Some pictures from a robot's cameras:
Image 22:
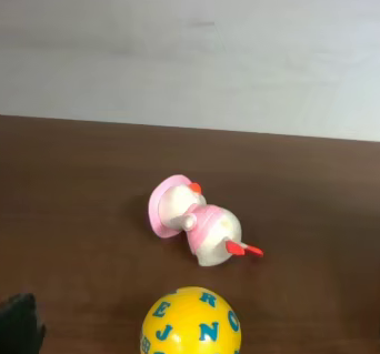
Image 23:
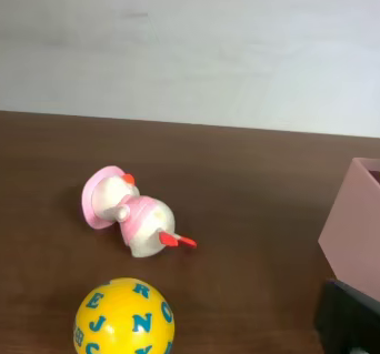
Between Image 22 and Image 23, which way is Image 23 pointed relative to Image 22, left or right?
right
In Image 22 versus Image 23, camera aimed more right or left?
left
